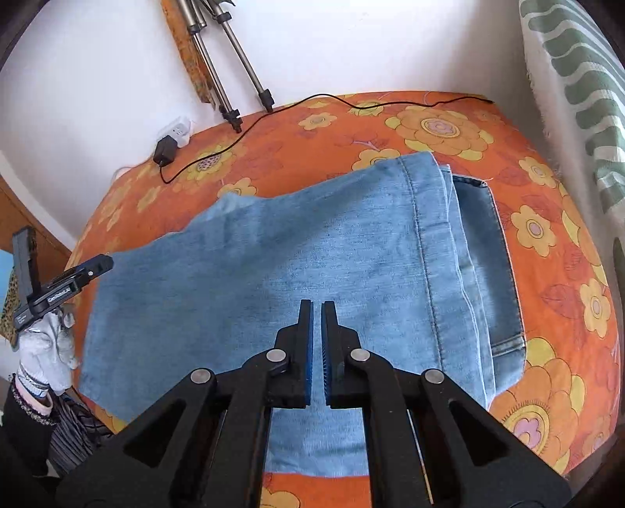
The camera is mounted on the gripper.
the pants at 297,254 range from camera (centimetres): 18.1
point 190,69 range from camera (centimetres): 36.0
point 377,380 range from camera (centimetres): 6.5
